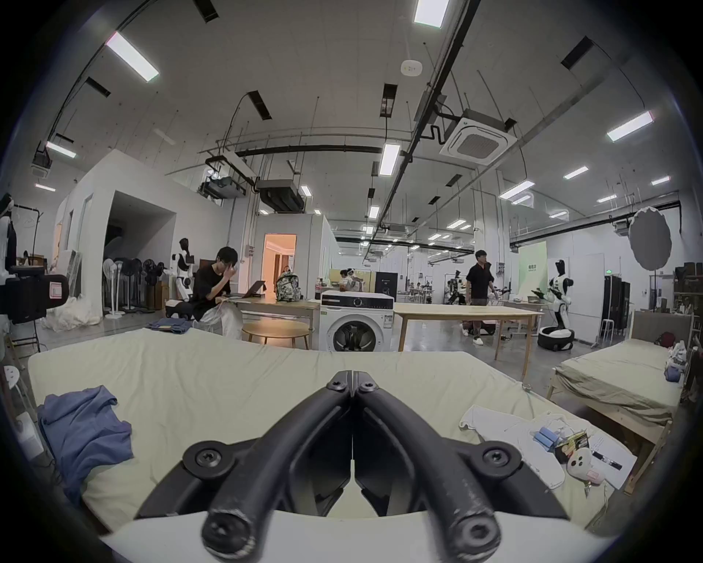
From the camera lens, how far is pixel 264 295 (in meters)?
2.051

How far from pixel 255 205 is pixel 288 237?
1.619 meters

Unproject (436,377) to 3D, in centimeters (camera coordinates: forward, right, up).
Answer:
(78.1, 36.1, -40.7)

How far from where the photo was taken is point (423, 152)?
224.52 inches

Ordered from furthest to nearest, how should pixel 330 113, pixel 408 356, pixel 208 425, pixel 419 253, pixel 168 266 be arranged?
1. pixel 419 253
2. pixel 330 113
3. pixel 168 266
4. pixel 408 356
5. pixel 208 425

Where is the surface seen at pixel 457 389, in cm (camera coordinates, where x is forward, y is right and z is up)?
(65.7, 40.3, -40.9)

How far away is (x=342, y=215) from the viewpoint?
903.7 centimetres

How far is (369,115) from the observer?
4.308 meters

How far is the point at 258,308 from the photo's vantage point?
1.714 m

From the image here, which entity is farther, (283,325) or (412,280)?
(412,280)

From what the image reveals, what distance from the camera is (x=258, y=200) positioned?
6400 millimetres

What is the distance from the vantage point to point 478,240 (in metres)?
6.147

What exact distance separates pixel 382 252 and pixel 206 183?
23.021 feet

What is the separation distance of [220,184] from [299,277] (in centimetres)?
377.8

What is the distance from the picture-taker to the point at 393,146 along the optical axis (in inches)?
127.58

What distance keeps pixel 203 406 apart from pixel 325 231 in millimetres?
7052

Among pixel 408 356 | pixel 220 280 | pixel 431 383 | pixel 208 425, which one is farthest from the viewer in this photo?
pixel 220 280

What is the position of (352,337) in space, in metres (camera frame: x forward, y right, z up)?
(1.687, 0.005, -0.458)

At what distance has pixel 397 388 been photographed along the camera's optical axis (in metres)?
0.698

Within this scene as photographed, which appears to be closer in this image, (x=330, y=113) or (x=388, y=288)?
(x=330, y=113)

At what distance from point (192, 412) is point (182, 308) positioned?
3623 mm

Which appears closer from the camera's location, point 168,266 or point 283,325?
point 283,325

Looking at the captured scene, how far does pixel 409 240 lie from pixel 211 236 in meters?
7.650
